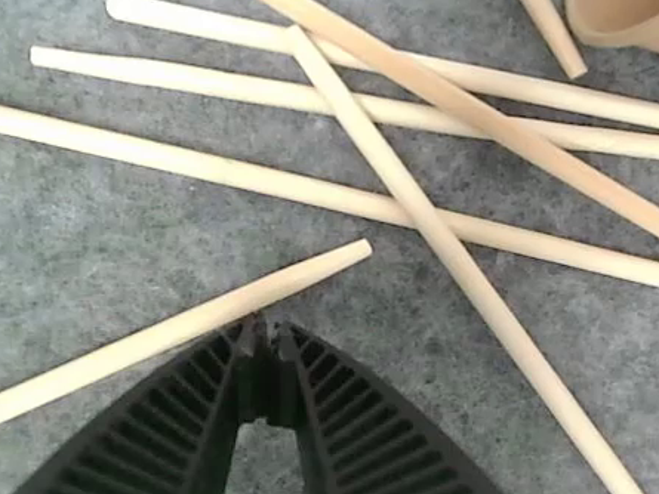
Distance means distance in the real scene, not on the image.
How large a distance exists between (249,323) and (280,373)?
0.059ft

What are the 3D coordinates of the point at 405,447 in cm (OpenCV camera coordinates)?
(1.1, 2.9, 9.9)

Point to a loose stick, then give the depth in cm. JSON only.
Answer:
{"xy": [101, 370], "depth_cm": 13.8}

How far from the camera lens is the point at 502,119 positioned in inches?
6.05

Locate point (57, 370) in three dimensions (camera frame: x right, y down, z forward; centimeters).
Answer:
(-5.6, 2.5, 13.8)

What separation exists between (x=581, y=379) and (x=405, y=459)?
0.253 ft

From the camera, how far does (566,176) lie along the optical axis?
0.514 ft

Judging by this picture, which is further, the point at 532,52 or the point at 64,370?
the point at 532,52

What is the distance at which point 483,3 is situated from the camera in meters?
0.162

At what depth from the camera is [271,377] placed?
0.408 feet

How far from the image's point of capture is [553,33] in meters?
0.161

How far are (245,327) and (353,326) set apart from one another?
0.031m

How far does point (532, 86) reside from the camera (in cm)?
16.0

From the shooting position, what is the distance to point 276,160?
0.152 metres

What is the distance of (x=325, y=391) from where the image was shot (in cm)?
11.3

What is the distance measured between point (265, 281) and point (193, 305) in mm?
17
